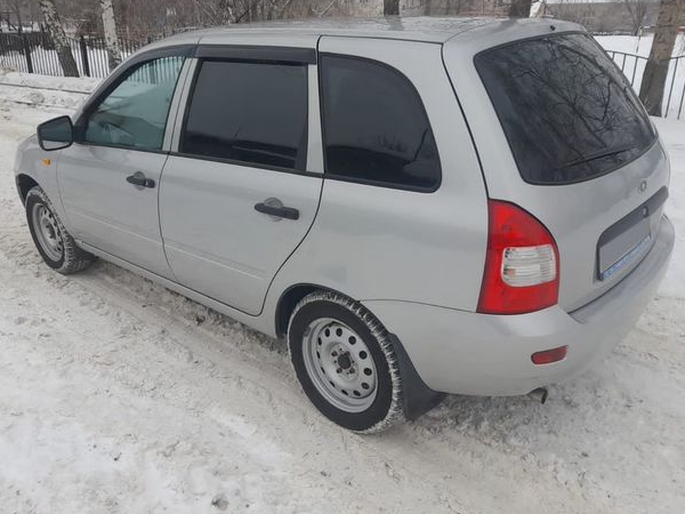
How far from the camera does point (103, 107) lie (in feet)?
12.9

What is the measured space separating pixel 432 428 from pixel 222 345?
57.2 inches

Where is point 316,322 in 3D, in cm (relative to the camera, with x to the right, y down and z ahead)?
(-13, 33, 300)

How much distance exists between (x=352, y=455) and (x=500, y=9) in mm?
21474

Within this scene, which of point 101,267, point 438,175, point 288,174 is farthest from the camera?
point 101,267

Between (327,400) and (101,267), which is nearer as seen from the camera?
(327,400)

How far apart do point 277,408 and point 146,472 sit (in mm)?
746

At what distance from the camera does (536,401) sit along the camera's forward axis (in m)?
3.22

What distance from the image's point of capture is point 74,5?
32.4 meters

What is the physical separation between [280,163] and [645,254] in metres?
1.85

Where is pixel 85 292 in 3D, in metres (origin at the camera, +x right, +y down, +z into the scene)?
(-1.93, 0.27, 4.51)

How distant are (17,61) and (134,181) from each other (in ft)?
71.3

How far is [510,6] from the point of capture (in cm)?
1290

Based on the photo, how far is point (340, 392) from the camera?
10.2 ft

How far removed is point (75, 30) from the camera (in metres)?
30.4

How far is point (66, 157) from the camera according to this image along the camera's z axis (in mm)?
4178

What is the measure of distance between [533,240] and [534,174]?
0.86 ft

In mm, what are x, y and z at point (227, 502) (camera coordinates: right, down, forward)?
(-498, 1063, 2620)

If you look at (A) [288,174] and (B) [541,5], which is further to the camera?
(B) [541,5]

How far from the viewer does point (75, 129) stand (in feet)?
13.3

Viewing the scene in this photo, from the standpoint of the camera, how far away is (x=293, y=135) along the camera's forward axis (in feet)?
9.46

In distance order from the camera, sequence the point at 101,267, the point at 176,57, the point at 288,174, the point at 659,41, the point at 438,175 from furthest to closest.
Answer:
the point at 659,41
the point at 101,267
the point at 176,57
the point at 288,174
the point at 438,175

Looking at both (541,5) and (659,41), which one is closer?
(659,41)
